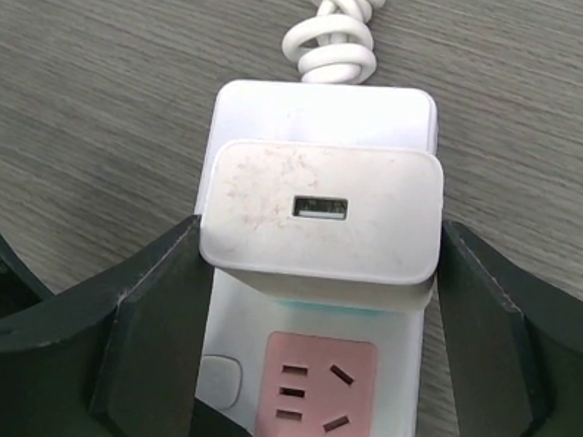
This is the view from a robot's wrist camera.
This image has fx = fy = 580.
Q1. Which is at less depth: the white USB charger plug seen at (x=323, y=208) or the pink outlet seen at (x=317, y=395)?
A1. the white USB charger plug

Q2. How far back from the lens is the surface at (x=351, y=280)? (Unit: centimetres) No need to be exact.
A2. 12 cm

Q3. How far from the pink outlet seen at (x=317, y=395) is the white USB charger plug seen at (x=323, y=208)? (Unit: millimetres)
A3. 68 mm

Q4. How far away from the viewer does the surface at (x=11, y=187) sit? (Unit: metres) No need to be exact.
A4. 0.25 m

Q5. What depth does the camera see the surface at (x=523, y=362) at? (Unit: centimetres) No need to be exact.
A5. 8 cm

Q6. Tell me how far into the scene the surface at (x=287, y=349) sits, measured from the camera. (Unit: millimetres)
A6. 177 mm

